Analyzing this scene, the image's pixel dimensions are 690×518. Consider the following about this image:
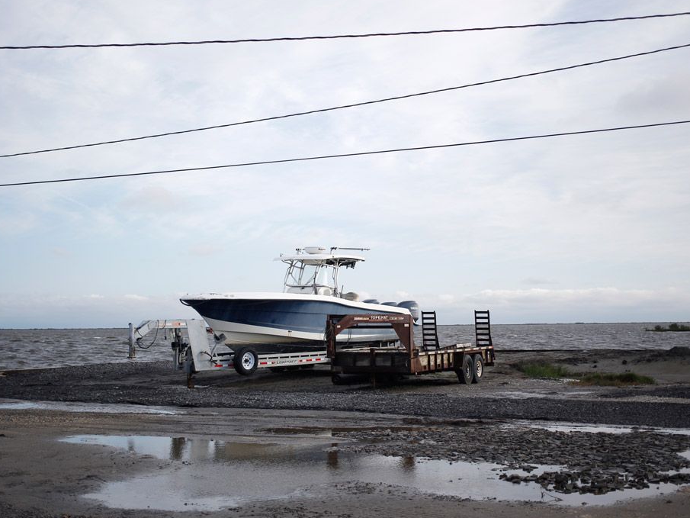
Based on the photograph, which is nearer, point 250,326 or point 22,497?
point 22,497

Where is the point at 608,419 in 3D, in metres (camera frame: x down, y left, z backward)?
(2.66, -4.36, -12.29)

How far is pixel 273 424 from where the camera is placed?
39.9 feet

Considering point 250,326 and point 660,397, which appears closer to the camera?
point 660,397

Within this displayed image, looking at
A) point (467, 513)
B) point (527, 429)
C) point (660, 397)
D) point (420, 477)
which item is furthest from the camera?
point (660, 397)

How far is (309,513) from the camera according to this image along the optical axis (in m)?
6.19

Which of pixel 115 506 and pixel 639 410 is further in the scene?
pixel 639 410

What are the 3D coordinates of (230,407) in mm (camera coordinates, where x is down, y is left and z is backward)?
(3064, 2367, -15015)

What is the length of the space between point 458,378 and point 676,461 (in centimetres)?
1203

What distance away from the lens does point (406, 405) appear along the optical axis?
14.5 meters

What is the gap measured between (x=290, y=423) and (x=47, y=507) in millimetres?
6229

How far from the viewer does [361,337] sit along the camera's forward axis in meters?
23.0

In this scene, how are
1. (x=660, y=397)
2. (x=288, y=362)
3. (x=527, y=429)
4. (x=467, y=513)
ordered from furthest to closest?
(x=288, y=362), (x=660, y=397), (x=527, y=429), (x=467, y=513)

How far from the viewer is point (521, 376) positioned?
74.9ft

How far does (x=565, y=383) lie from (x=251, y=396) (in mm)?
8938

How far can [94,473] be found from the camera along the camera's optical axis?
788cm

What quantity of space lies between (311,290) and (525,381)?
289 inches

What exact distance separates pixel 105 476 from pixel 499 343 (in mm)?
52748

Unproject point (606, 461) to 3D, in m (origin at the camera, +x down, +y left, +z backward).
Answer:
(2.25, -2.90, -8.21)

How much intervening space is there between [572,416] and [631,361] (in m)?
16.7

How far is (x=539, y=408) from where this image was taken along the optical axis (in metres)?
13.8

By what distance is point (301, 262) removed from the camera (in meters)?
24.4

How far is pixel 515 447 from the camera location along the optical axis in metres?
9.28
